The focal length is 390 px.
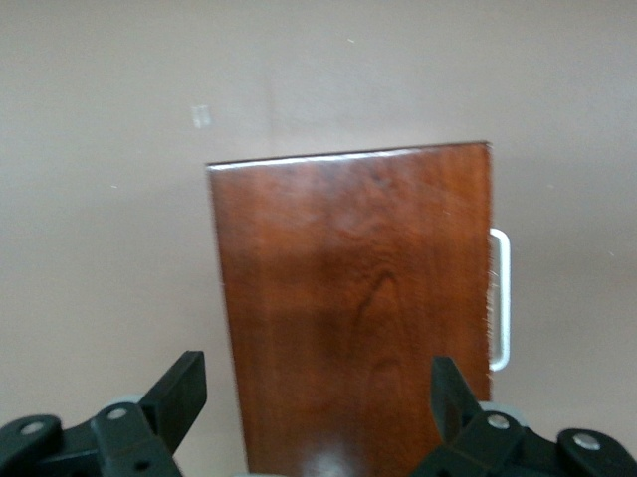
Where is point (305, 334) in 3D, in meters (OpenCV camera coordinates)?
(-0.016, 0.089, 0.375)

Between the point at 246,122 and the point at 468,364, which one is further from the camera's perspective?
the point at 246,122

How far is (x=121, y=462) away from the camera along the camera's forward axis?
8.6cm

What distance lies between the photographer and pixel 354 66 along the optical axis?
0.528 m

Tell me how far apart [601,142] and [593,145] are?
0.012 meters

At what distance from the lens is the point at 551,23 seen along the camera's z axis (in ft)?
1.700

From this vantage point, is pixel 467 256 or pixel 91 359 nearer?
pixel 467 256

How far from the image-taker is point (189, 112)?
537mm

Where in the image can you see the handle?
[501,298]

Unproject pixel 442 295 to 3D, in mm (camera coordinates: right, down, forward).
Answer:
(116, 51, 369)

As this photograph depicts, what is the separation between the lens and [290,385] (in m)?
0.384

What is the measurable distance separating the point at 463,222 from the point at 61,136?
549 millimetres

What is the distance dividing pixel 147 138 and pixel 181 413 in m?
0.501

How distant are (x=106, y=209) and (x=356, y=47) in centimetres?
42.5

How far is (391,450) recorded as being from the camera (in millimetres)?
398

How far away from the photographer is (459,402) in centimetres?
11.5

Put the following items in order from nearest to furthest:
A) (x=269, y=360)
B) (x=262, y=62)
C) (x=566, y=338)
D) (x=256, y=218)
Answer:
1. (x=256, y=218)
2. (x=269, y=360)
3. (x=262, y=62)
4. (x=566, y=338)

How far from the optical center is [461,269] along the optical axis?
36.5 centimetres
